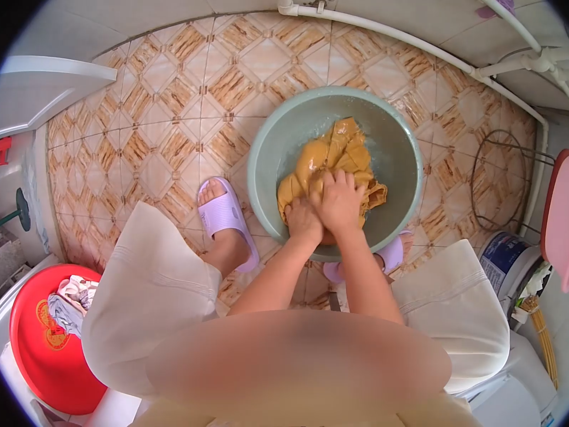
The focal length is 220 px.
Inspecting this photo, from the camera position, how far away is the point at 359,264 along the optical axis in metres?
0.337

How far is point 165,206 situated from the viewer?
1.872 feet

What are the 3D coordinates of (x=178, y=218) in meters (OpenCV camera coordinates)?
(-0.306, 0.011, 0.581)

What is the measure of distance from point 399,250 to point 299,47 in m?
0.573

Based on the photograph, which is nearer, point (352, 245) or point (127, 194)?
point (352, 245)

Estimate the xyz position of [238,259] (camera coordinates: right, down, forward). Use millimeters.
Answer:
(-113, 110, 512)

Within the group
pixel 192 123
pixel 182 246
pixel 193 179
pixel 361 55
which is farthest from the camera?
pixel 193 179

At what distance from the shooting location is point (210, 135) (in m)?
0.497

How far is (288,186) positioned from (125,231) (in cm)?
33.9

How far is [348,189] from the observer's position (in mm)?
412

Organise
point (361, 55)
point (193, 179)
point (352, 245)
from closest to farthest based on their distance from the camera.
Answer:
1. point (352, 245)
2. point (361, 55)
3. point (193, 179)

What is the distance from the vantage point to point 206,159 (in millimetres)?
517

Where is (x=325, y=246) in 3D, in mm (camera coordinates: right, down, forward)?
(90, 72, 472)

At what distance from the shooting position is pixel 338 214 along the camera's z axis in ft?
1.287

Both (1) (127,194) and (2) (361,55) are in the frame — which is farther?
(1) (127,194)

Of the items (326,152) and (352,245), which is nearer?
(352,245)

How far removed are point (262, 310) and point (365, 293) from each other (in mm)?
161

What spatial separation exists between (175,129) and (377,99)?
0.483 metres

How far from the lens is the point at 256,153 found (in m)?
0.383

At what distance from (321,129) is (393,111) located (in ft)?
0.569

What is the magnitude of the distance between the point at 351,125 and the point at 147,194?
0.587 m

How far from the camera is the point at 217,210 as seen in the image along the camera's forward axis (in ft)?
1.640

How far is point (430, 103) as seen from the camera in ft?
1.405
